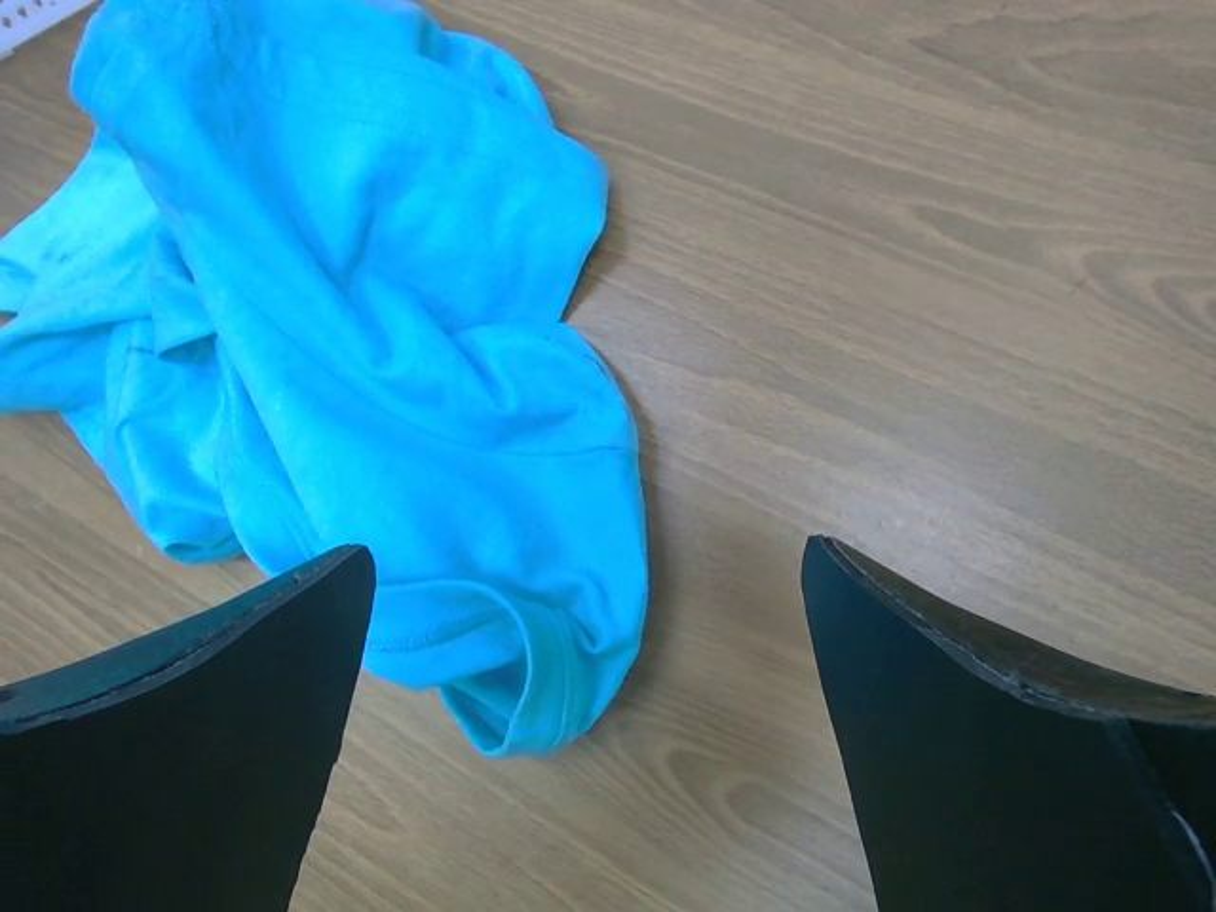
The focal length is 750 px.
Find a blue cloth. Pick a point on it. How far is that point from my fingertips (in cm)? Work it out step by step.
Where the fingertips would meet: at (585, 558), depth ≈ 14.9 cm
Blue cloth: at (289, 293), depth ≈ 23.6 cm
Forward = object depth − fingertip depth = 23.6 − 14.9 = 8.7 cm
Right of the fingertips ≈ -9.7 cm
Down from the fingertips ≈ -7.2 cm
Straight-line distance = √(forward² + right² + down²) = √(8.7² + (-9.7)² + (-7.2)²) = 14.9 cm
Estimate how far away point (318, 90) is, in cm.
24.3
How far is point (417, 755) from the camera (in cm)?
28.2
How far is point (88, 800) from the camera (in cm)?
6.9
